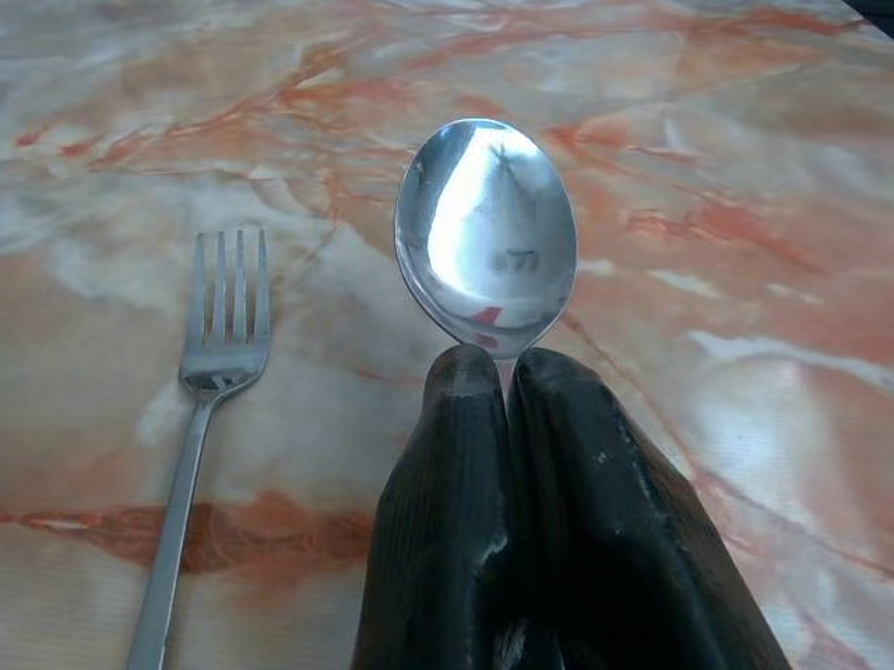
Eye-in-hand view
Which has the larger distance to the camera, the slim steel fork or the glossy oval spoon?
slim steel fork
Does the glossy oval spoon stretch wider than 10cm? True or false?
False.
